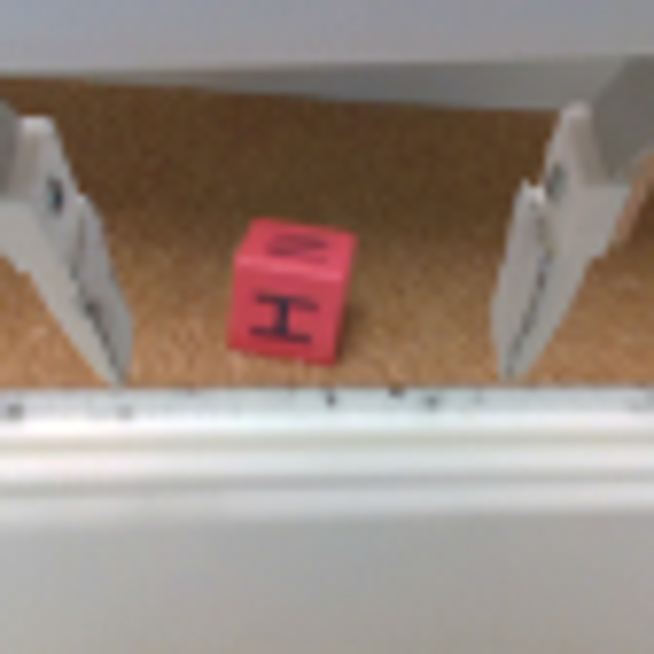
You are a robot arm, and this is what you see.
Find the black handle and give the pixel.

black handle not found

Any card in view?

no

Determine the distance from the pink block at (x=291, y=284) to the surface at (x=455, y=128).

26.7 cm

